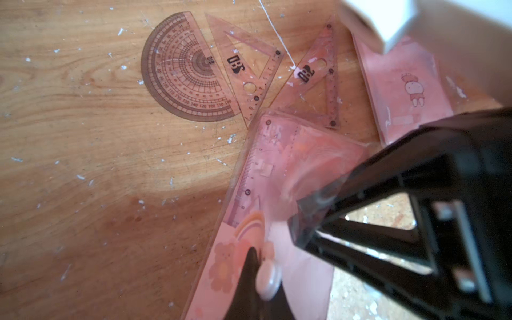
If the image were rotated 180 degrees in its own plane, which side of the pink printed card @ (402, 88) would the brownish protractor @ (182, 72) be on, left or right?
right
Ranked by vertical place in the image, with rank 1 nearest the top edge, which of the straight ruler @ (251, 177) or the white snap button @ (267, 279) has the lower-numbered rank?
the straight ruler
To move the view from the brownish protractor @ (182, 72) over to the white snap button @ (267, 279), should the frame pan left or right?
right
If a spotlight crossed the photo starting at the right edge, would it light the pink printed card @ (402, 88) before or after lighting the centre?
before
